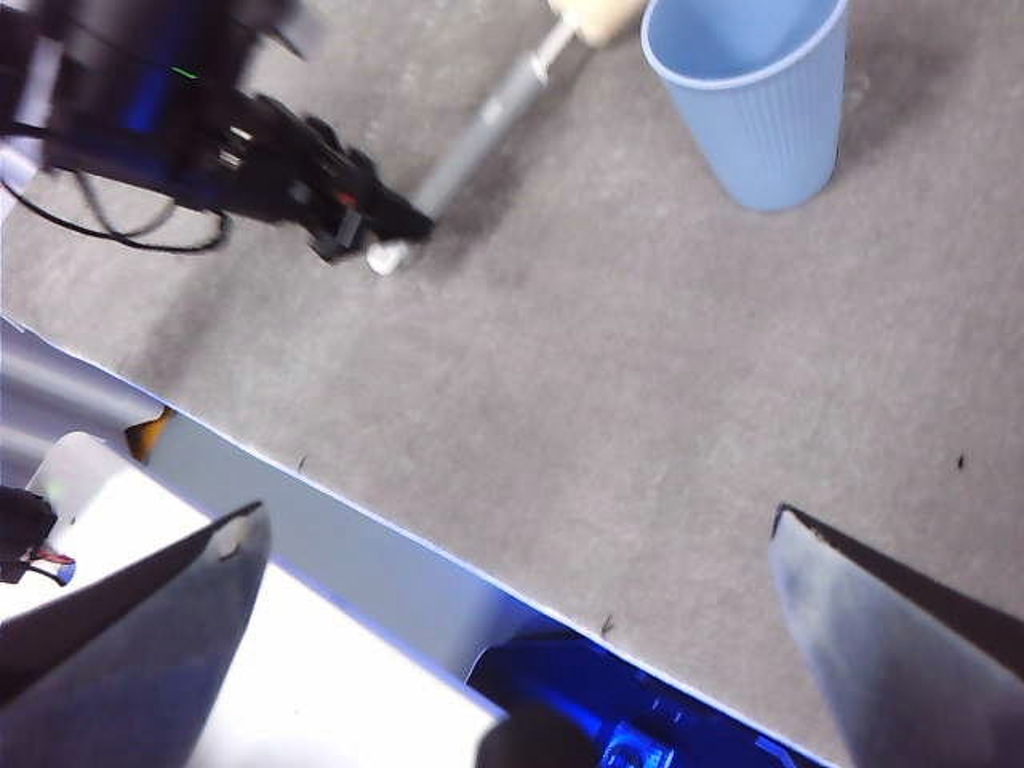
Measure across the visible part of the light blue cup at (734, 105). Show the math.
Physical size ≈ 7.0 cm
Edge pixels: (677, 105), (840, 105)
Size in the image = 840 − 677 = 163 px
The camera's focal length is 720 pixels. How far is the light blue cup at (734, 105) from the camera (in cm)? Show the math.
Distance = focal length × physical size ÷ size in the image = 720 × 7.0 ÷ 163 = 30.9 cm
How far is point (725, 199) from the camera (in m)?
0.38
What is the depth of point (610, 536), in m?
0.34
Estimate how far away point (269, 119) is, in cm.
33.8
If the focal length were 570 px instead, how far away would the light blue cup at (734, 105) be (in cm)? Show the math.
Distance = focal length × physical size ÷ size in the image = 570 × 7.0 ÷ 163 = 24.5 cm
